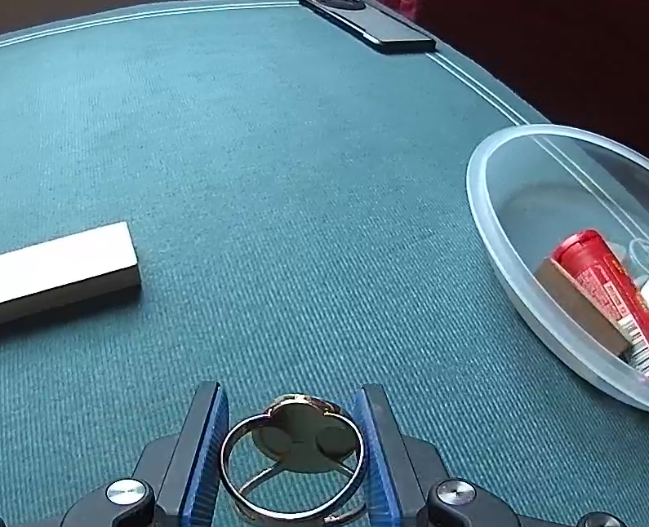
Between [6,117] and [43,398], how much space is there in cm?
23.9

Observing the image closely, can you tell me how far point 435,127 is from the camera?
0.358 m

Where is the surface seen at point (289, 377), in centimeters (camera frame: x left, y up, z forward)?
(1.4, -4.6, 20.1)

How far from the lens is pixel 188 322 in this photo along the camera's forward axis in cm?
21.1

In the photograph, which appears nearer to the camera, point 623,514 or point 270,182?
point 623,514

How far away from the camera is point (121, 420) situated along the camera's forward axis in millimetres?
176

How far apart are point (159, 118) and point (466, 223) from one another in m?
0.209

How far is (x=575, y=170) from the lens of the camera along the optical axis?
35.3 cm

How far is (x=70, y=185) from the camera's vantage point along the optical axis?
0.261m

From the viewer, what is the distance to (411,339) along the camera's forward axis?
0.732ft

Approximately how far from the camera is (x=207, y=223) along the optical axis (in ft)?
0.831

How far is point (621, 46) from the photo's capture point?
2.371ft

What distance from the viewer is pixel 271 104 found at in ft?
1.136

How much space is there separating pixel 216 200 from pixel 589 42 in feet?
2.347

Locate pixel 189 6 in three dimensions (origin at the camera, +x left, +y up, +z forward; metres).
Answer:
(0.142, 0.281, 0.482)

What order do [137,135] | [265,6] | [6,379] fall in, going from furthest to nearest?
[265,6] → [137,135] → [6,379]

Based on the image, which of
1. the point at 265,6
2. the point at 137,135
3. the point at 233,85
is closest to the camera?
the point at 137,135

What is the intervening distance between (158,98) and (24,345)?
0.214 m

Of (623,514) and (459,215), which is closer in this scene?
(623,514)

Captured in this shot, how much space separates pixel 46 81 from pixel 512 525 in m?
0.417

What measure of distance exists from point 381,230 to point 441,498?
0.660 ft

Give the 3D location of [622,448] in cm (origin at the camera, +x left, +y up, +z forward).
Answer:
(-14.2, -8.6, 19.6)
